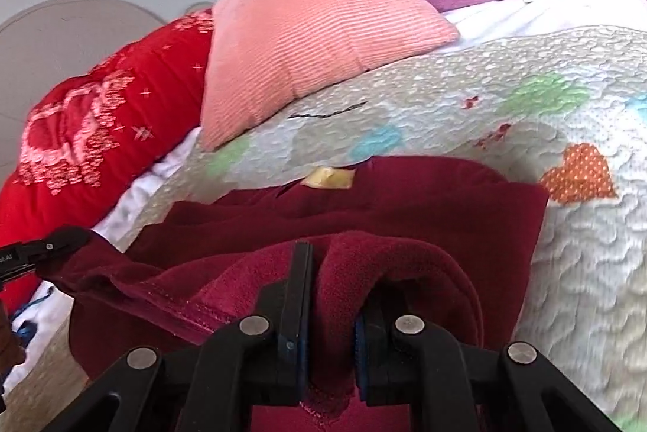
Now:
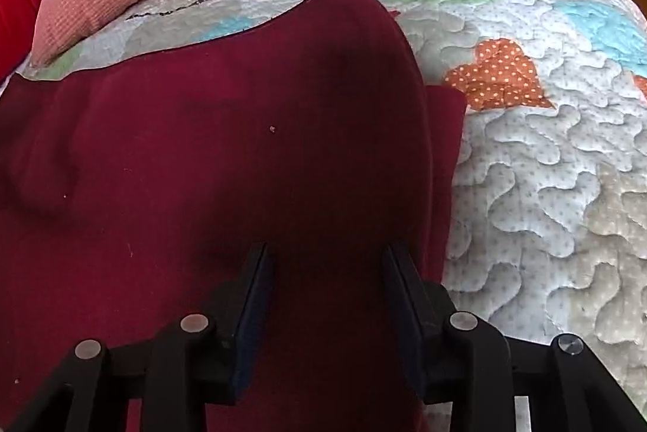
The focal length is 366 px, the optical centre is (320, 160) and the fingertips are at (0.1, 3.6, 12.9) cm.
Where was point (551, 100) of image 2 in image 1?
[617, 191]
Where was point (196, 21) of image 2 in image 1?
[352, 127]
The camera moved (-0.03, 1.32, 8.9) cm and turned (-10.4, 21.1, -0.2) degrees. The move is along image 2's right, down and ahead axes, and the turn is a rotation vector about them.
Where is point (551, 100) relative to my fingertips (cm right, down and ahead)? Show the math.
Match in image 1: (617, 191)
Lens distortion: too large to triangulate
Depth ≈ 16.7 cm
Right of the camera ≈ 12.5 cm
Down from the camera ≈ -3.3 cm
From the fingertips = (right, down, depth) - fingertips = (12.5, -3.3, 16.7) - (0.1, 3.6, 12.9) = (12.4, -6.9, 3.8) cm
Would closing now pinch that exact spot? no
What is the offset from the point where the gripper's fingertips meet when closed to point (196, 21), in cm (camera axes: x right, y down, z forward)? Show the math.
Match in image 1: (352, 127)
Lens distortion: too large to triangulate
Depth ≈ 30.4 cm
Right of the camera ≈ -11.3 cm
Down from the camera ≈ -12.7 cm
From the fingertips = (right, down, depth) - fingertips = (-11.3, -12.7, 30.4) - (0.1, 3.6, 12.9) = (-11.4, -16.3, 17.5) cm
Would closing now pinch that exact spot? no
